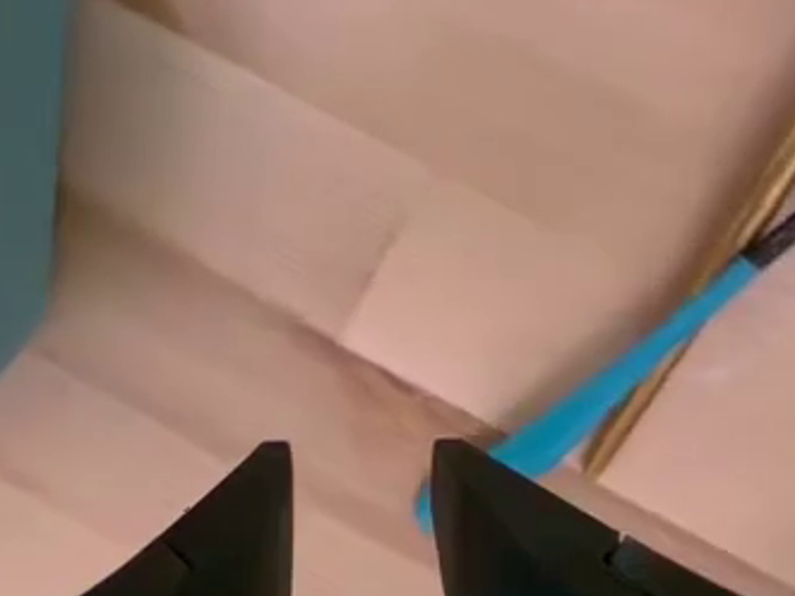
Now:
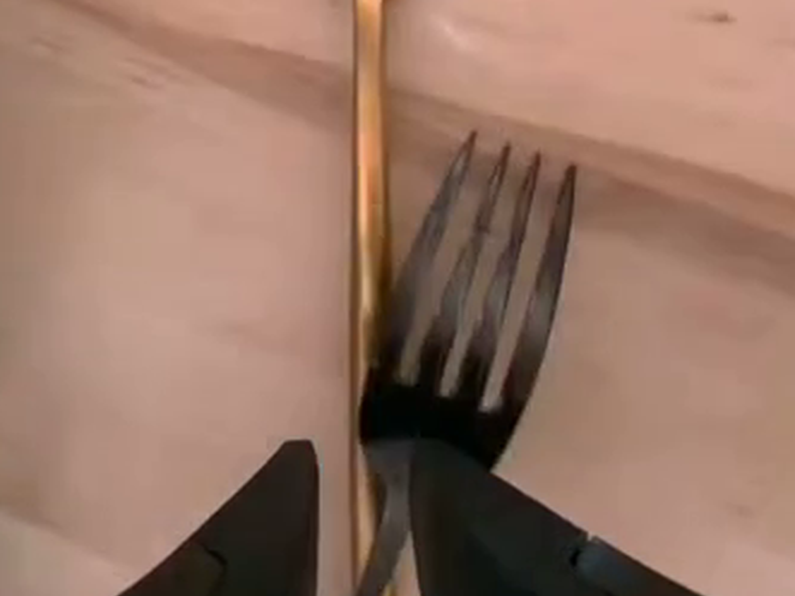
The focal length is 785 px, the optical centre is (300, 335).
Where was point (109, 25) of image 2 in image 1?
out of view
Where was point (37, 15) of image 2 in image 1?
out of view
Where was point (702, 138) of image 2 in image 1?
out of view
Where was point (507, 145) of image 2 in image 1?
out of view
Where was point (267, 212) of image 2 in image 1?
out of view
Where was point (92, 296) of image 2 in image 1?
out of view
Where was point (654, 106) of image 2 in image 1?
out of view
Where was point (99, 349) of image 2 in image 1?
out of view
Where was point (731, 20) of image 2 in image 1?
out of view
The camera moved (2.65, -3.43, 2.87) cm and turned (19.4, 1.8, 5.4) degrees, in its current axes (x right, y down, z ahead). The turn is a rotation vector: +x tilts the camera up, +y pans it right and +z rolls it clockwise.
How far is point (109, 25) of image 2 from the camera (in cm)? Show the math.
Match in image 1: out of view, so can't triangulate
Depth ≈ 13.4 cm
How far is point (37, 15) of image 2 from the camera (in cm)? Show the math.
Match in image 1: out of view, so can't triangulate
Depth ≈ 13.6 cm
